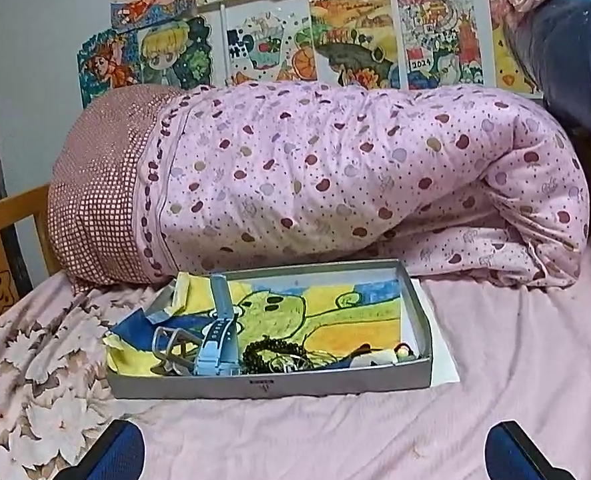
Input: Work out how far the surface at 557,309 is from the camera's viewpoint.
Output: 42 centimeters
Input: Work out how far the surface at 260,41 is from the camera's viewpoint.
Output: 121 centimeters
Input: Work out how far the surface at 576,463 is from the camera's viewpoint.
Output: 22 centimeters
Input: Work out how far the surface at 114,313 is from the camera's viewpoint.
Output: 62 centimeters
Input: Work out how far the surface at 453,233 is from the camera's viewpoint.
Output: 59 centimeters
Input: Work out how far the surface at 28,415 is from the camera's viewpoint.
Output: 35 centimeters
